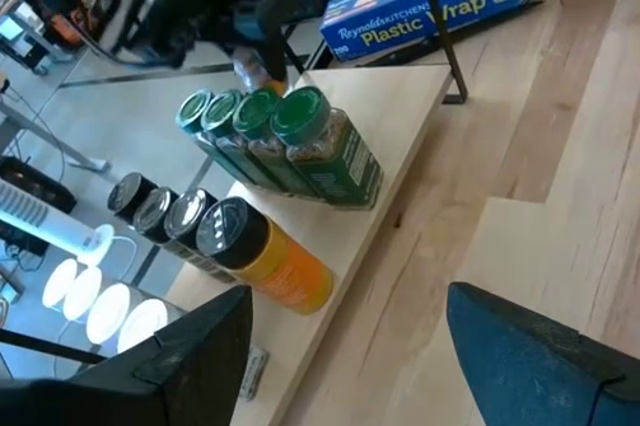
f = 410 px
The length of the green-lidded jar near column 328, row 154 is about 4.4 inches.
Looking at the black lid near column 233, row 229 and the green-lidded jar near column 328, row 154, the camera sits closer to the black lid.
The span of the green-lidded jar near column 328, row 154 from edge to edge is 2.0 inches.
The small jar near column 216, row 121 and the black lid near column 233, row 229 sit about 5.0 inches from each other.
